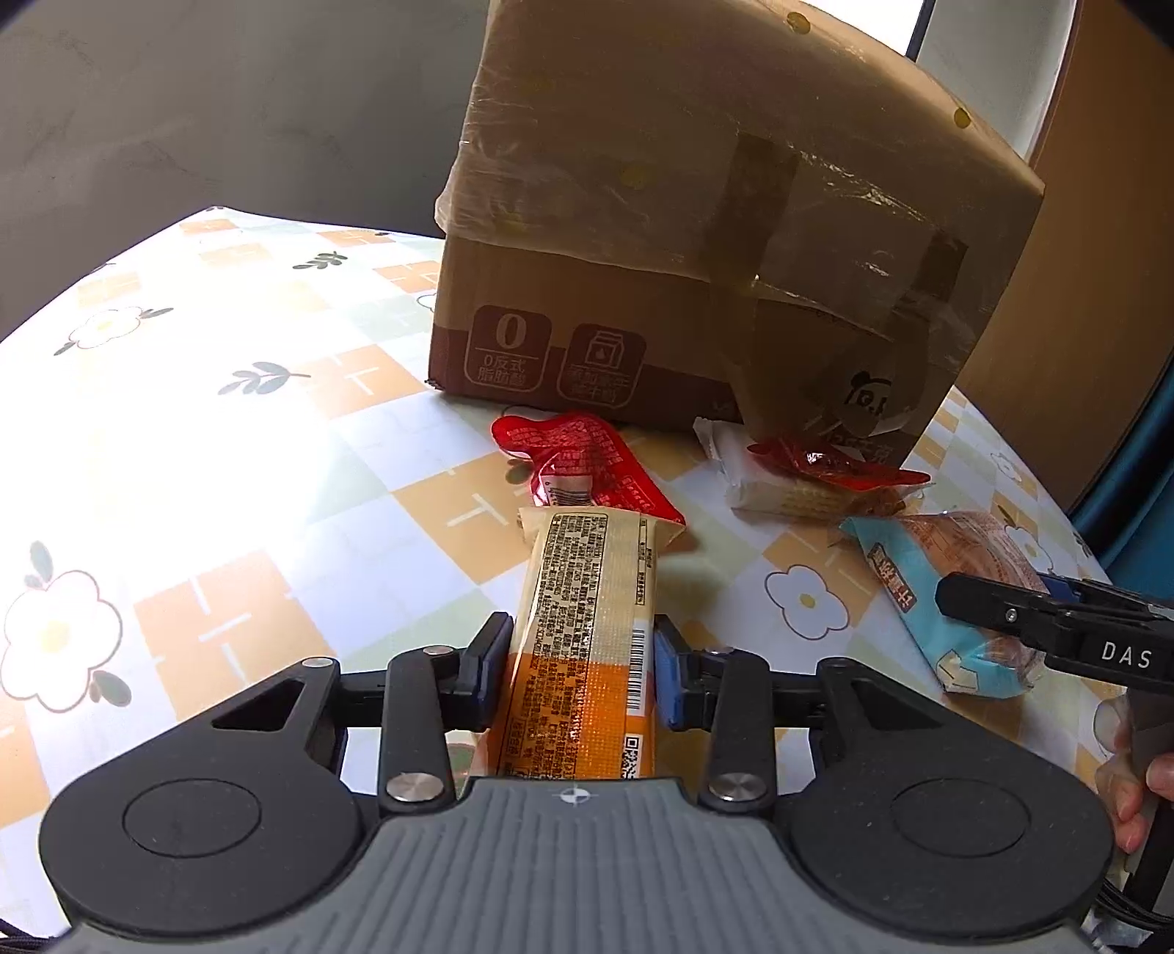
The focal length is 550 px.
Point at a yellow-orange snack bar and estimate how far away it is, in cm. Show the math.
Location: (587, 632)
Opposite edges: (514, 639), (650, 647)
Size in the image = √((650 - 514)² + (647 - 639)²) = 136 px
Physical size ≈ 3.3 cm
Distance from the camera = focal length × physical size / size in the image = 550 × 3.3 / 136 = 13.3 cm
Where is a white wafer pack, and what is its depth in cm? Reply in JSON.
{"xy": [784, 492], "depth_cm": 24.9}
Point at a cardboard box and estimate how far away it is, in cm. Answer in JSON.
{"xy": [704, 243], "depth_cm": 21.3}
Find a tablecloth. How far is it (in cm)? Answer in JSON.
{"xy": [220, 456], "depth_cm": 19.9}
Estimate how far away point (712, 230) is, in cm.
20.9
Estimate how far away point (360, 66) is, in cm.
84.5
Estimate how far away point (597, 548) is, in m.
0.15
